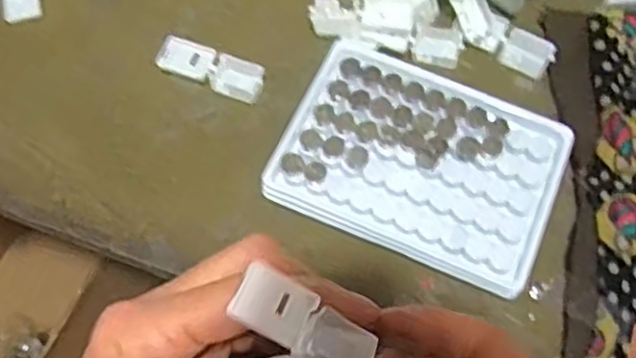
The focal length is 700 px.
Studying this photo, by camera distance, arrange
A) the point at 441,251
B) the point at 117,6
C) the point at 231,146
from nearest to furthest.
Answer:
the point at 441,251
the point at 231,146
the point at 117,6

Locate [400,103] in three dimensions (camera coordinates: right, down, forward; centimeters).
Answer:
(4.2, -3.8, 35.6)

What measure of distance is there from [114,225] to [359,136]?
0.419ft

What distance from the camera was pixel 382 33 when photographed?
15.23 inches

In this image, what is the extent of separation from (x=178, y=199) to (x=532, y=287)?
0.178 meters

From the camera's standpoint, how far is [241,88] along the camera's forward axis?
37.2 cm

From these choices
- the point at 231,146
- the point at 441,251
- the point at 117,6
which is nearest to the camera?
the point at 441,251

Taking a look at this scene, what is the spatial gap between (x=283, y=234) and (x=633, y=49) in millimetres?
221

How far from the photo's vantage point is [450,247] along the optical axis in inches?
12.92

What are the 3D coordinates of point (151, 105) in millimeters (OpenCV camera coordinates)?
(-87, -39, 370)

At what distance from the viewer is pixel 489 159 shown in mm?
349

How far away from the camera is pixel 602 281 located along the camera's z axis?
1.090ft

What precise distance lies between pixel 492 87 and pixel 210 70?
156 millimetres

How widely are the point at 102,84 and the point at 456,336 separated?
9.04 inches

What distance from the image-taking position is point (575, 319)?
0.325 m

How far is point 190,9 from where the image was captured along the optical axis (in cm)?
40.1

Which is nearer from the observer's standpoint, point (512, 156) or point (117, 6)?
point (512, 156)

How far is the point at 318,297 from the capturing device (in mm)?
235

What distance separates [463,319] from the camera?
25.8 centimetres

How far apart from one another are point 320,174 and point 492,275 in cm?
9.3

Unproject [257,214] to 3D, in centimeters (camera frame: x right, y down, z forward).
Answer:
(-3.0, 1.7, 34.7)

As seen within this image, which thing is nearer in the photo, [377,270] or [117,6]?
[377,270]

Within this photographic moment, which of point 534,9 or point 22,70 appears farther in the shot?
point 534,9
